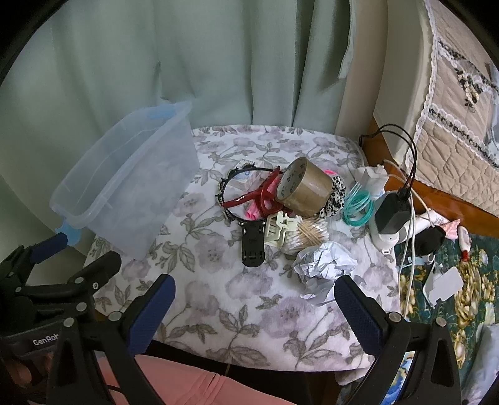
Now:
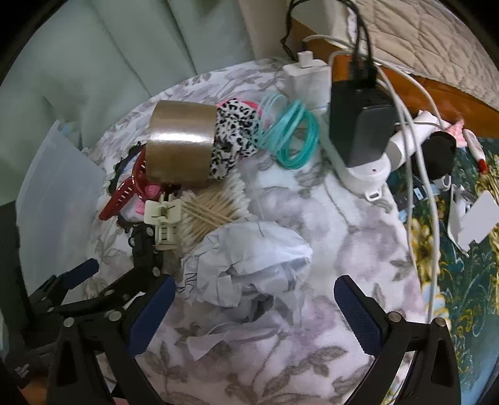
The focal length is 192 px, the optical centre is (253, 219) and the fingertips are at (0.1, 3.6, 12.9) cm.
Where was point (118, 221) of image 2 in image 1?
[225, 212]
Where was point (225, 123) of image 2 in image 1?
[337, 191]
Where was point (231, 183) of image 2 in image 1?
[322, 222]
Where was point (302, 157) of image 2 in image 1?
[359, 222]
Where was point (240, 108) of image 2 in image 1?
[340, 184]
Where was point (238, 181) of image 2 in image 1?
[325, 222]
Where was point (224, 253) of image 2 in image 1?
[329, 252]
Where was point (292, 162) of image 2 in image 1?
[352, 222]
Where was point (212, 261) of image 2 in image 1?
[324, 254]
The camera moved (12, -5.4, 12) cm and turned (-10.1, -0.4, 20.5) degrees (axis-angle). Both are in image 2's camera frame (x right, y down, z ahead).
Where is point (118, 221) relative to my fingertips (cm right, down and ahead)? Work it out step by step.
Match in image 1: (225, 212)
Lens distortion: too large to triangulate
Depth by eye: about 20.6 cm
Right of the camera: about -17.8 cm
Down from the camera: about 0.4 cm
From the fingertips = (right, down, depth) - fingertips = (-17.8, 0.4, 20.6) - (0.1, 3.6, 12.9) = (-17.9, -3.2, 7.7) cm
Between the fingers? no
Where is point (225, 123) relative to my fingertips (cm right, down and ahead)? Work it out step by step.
Match in image 1: (337, 191)
Lens distortion: too large to triangulate
Depth by eye: about 13.1 cm
Right of the camera: about -2.1 cm
Down from the camera: about -7.2 cm
From the fingertips = (right, down, depth) - fingertips = (-2.1, -7.2, 13.1) - (0.1, 3.6, 12.9) = (-2.2, -10.8, 0.2) cm
Between the fingers? no
